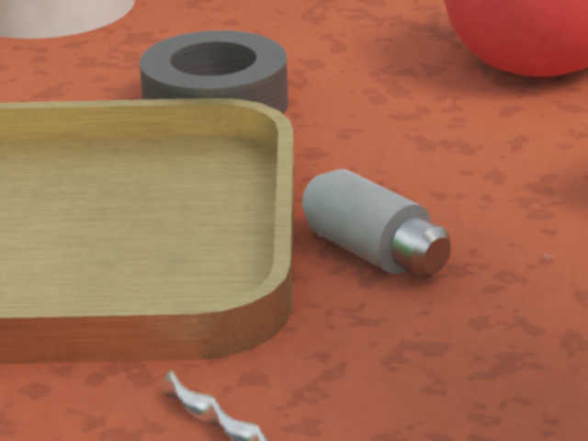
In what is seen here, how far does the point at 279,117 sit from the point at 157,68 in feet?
0.191

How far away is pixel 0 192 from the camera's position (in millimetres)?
631

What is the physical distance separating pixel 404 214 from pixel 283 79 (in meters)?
0.125

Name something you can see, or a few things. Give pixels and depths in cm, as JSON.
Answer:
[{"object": "plug", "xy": [376, 224], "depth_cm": 57.1}]

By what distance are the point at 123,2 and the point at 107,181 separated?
15.9 cm

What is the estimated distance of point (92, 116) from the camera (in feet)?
2.172

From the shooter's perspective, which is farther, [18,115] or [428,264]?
[18,115]

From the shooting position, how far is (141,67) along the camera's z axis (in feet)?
2.235

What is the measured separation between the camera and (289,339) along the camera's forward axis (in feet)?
1.801

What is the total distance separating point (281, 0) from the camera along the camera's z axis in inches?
31.01

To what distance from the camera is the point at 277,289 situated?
546 mm

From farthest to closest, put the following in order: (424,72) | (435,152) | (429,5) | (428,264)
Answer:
(429,5)
(424,72)
(435,152)
(428,264)

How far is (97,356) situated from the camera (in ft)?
1.772

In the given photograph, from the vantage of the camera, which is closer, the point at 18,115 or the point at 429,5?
the point at 18,115

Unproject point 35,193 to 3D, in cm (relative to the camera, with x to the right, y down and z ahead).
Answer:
(-8.7, -0.9, 63.0)

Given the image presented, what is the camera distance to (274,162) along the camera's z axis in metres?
0.646

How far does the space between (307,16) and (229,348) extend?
0.261m

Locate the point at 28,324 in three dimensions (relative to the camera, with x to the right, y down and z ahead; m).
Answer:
(-0.076, 0.030, 0.535)
